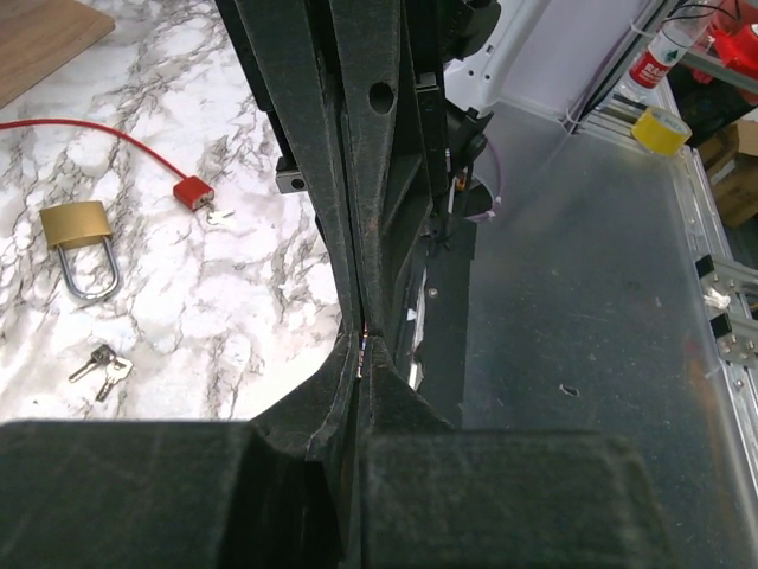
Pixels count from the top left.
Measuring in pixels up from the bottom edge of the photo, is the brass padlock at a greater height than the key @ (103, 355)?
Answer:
Yes.
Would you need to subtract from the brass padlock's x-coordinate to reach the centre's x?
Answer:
No.
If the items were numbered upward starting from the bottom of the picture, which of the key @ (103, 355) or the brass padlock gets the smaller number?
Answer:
The key.
